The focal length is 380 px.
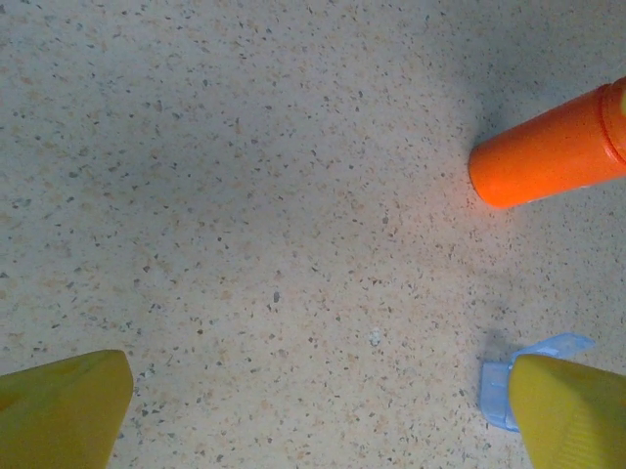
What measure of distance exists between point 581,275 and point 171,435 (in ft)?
1.066

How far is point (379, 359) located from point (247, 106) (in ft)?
0.526

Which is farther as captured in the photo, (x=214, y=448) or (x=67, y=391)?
(x=214, y=448)

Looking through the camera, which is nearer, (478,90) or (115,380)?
(115,380)

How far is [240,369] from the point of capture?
0.184 meters

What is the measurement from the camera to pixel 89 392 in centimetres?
7.9

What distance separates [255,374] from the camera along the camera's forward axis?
0.186 meters

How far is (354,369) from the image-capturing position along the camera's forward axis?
0.209m

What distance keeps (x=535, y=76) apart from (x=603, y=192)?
4.91 inches

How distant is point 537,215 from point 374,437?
215 mm

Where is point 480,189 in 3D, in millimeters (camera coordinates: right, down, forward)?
(120, -32, 270)

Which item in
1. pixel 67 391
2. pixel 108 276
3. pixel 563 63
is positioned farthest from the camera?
pixel 563 63

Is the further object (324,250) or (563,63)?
(563,63)

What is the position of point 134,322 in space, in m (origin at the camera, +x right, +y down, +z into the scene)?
(-0.079, 0.040, 0.168)

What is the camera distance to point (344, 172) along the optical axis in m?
0.231

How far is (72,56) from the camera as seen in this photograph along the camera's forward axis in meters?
0.178

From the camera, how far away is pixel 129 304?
16.9 centimetres

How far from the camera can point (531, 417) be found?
86 millimetres

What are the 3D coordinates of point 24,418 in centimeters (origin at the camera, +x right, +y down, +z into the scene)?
(-4.8, 3.1, 6.3)

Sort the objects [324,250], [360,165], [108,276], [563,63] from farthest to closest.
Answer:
[563,63], [360,165], [324,250], [108,276]

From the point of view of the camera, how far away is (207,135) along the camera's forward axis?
199 mm

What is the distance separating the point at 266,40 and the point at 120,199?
0.126 metres

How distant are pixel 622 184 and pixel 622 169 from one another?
215mm
